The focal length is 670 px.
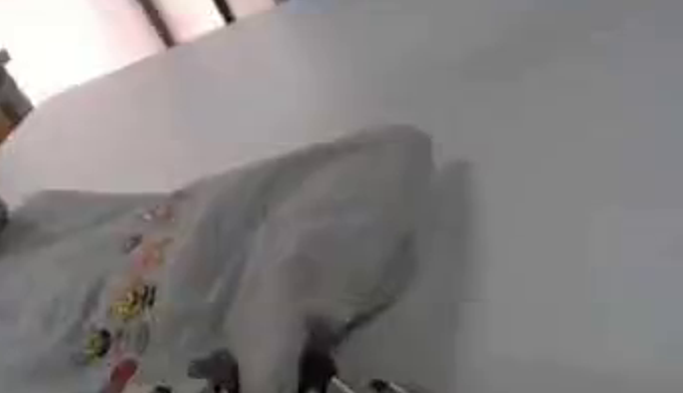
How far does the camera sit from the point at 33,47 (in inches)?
92.32

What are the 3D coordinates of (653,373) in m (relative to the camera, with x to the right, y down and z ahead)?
(0.079, 0.045, 0.179)

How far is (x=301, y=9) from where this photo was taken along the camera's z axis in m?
0.53

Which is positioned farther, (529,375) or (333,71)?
(333,71)

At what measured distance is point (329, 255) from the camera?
0.24m

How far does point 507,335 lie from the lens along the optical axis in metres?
0.21

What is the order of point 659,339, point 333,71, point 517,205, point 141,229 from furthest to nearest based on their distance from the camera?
point 333,71 > point 141,229 > point 517,205 > point 659,339

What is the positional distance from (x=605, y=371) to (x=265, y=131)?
24.8cm

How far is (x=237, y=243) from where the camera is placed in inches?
10.89

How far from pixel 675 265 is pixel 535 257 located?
0.04 m

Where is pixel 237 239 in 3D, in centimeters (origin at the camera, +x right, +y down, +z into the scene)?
(-4.5, 1.8, 27.8)

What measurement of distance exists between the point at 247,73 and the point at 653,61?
273 millimetres

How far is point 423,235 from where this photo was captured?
0.26 m

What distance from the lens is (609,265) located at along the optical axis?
21.2 centimetres

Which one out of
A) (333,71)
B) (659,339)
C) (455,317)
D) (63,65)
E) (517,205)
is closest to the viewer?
(659,339)

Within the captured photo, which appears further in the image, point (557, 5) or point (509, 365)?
point (557, 5)

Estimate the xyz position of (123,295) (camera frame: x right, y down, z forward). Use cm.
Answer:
(-9.9, 4.5, 28.9)

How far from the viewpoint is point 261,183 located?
0.958 feet

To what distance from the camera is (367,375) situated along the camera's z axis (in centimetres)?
21.6

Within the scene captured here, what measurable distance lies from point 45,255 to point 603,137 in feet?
0.93

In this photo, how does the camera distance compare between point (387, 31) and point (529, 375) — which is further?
point (387, 31)

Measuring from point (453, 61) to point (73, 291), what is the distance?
0.736ft

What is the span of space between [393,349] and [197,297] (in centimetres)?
8.8
